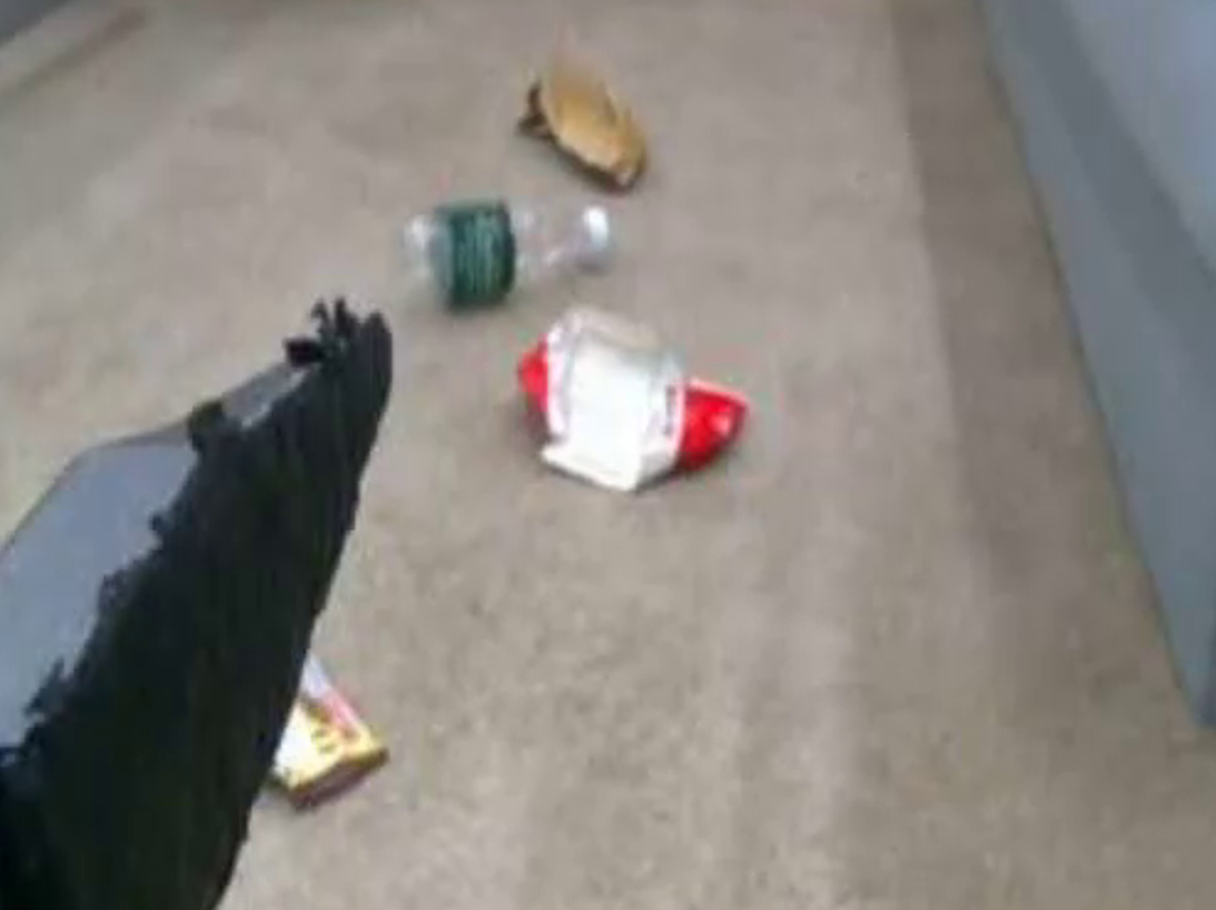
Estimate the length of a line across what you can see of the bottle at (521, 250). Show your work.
Actual span: about 17.7 cm
Opposite edges: (409, 261), (613, 242)
Span in pixels = sqrt((613 - 409)^2 + (261 - 242)^2) = 205 px
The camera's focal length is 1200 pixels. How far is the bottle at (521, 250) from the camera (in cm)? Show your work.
Depth = focal length * actual span / span in pixels = 1200 * 17.7 / 205 = 103.6 cm
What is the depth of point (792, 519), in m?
0.805
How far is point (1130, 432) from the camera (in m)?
0.807
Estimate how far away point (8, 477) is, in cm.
78.4
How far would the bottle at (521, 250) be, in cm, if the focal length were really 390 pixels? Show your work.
Depth = focal length * actual span / span in pixels = 390 * 17.7 / 205 = 33.7 cm
